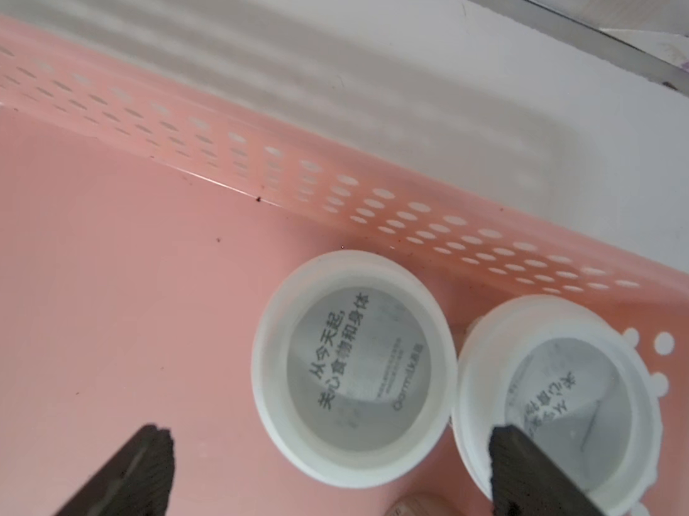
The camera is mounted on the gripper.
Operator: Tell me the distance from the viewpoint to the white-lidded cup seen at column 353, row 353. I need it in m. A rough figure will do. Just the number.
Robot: 0.14
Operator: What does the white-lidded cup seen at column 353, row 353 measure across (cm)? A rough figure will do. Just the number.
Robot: 7
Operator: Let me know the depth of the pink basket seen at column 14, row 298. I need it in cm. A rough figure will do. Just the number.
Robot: 20
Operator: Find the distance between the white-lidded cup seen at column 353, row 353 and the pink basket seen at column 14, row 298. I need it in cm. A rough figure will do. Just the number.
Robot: 17
